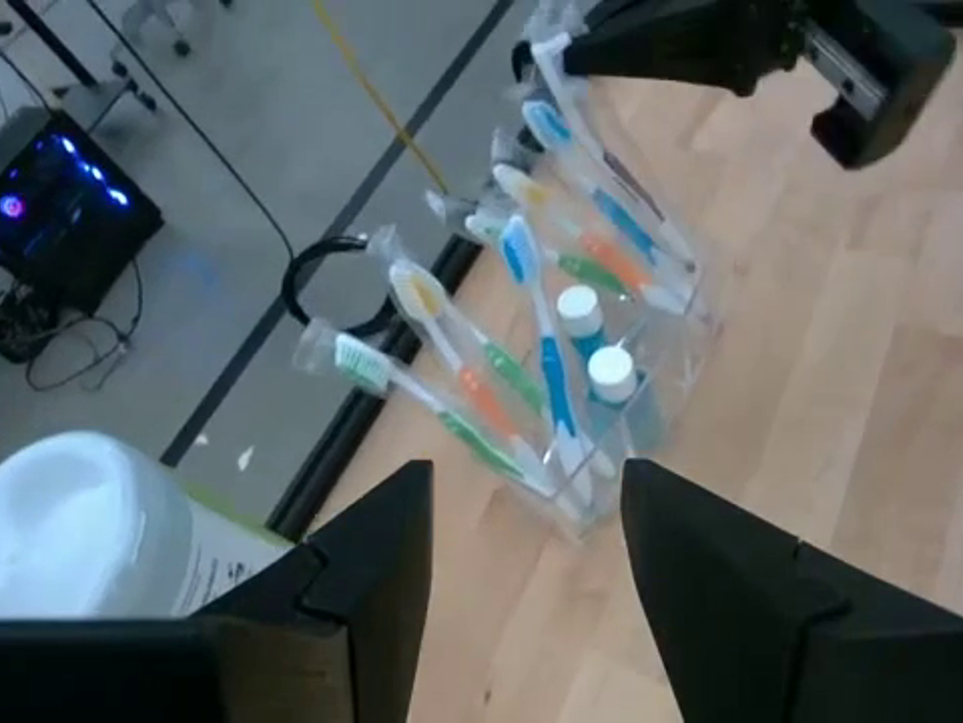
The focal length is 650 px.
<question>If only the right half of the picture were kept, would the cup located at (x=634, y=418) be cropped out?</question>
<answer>No.</answer>
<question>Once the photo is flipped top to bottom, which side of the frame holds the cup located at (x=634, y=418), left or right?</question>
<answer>Right.</answer>
